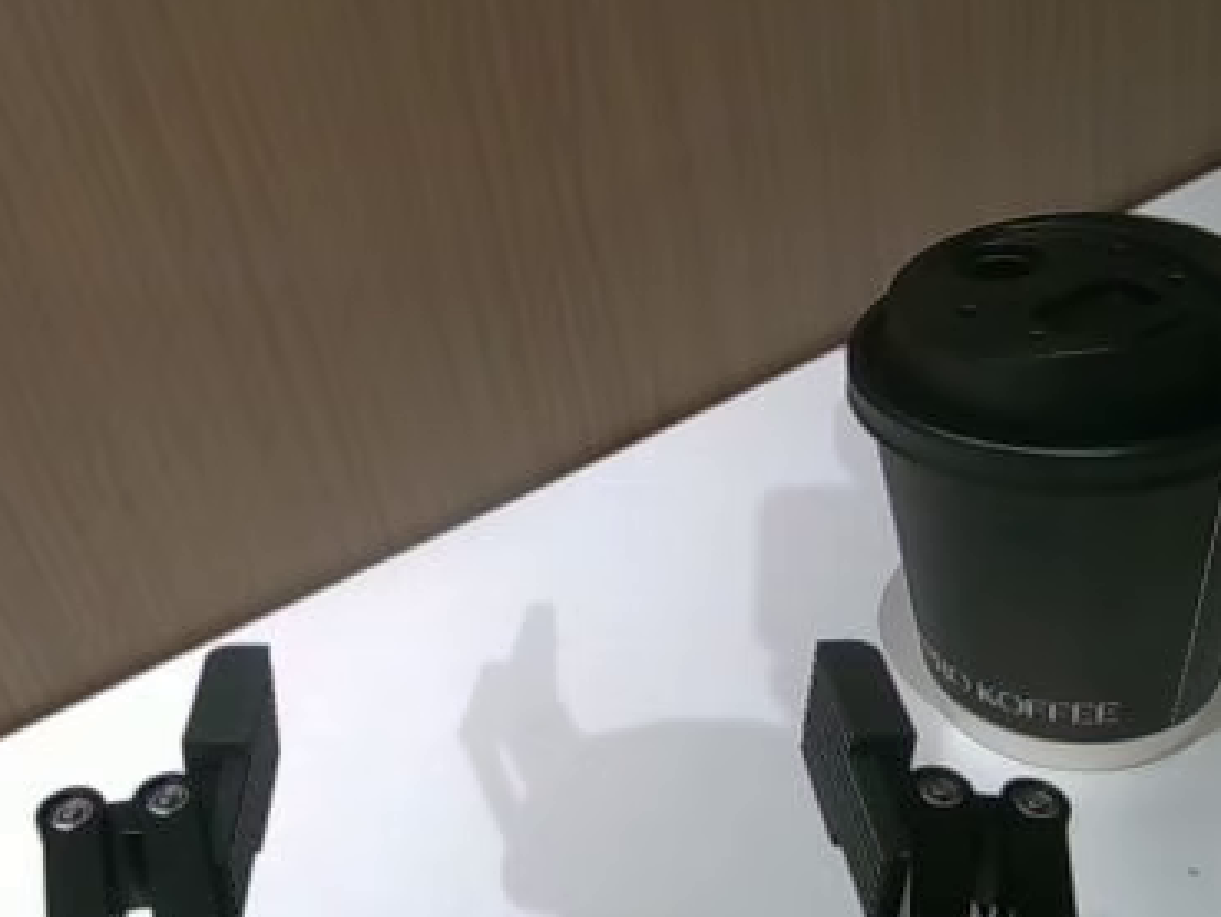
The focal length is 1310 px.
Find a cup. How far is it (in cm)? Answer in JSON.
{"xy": [1080, 484], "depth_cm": 22.1}
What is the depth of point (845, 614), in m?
0.36
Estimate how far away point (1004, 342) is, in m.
0.23
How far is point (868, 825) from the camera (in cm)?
14.1
